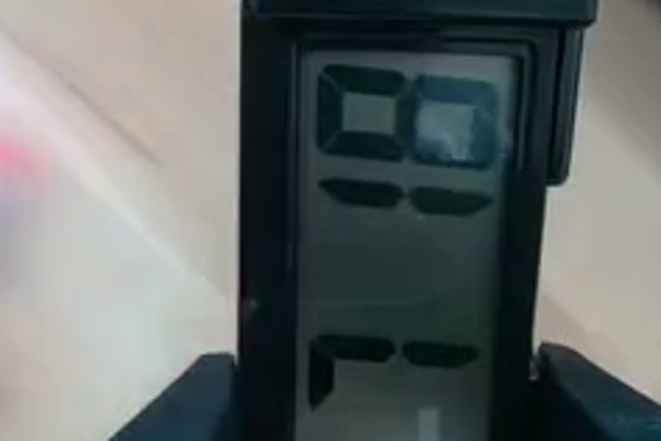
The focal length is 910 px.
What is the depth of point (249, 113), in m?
0.093
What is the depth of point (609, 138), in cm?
17.8
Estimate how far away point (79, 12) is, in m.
0.190
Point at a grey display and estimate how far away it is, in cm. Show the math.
Location: (408, 255)
Opposite edges: (241, 261), (536, 272)
Apparent span = √((536 − 241)² + (272 − 261)²) = 295 px
Real span ≈ 3.1 cm
Distance from the camera = focal length × real span ÷ apparent span = 910 × 3.1 ÷ 295 = 9.6 cm
